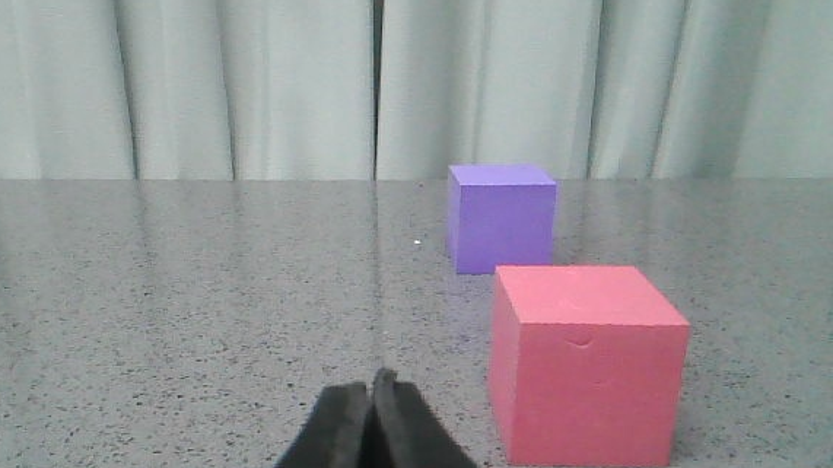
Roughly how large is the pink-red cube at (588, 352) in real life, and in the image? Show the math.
Real size ≈ 8.0 cm
Edge pixels: (586, 466), (591, 266)
Apparent size = sqrt((591 - 586)^2 + (466 - 266)^2) = 200 px
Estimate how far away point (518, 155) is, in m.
0.71
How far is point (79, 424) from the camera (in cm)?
29.8
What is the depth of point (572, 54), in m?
0.67
